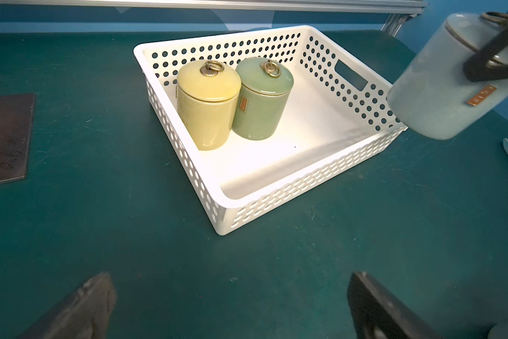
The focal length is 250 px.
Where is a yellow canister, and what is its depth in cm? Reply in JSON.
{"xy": [208, 81], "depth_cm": 27.9}
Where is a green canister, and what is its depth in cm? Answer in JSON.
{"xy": [266, 77], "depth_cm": 30.6}
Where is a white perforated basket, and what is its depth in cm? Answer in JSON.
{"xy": [337, 126], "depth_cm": 40.8}
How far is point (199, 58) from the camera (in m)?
0.38
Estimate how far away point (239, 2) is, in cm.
50.0
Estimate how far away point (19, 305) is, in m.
0.20
